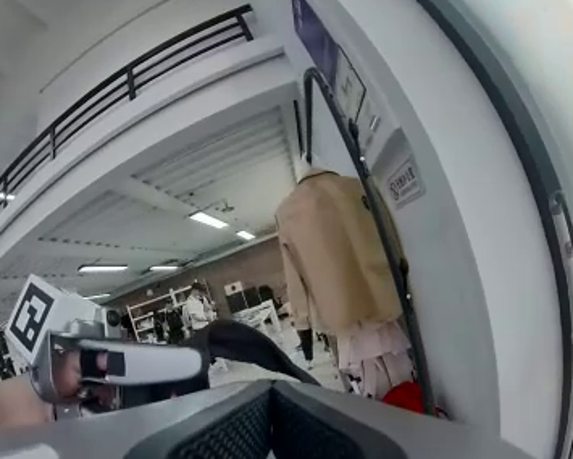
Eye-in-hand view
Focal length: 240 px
- I want to know how far the bag @ x=239, y=340 is from the camera. Answer in m.
= 0.21
- I want to know how far the spot at pixel x=217, y=60 is from the camera. Answer in m.
= 1.81
- Estimate how far from the lens the spot at pixel x=147, y=118 is. Answer in m.
= 1.92
- Say how far the bag @ x=239, y=340 is from the spot at pixel x=217, y=60. Answer in m.
= 2.26
- Of the two, the spot at pixel x=157, y=50 and the spot at pixel x=162, y=194, which is closest to the camera?
= spot at pixel x=157, y=50
- From the camera, how far is the spot at pixel x=207, y=275? Answer in m.
= 5.54
- Which lies at a shorter distance from the camera: the spot at pixel x=247, y=270 or the spot at pixel x=259, y=185?
= spot at pixel x=259, y=185
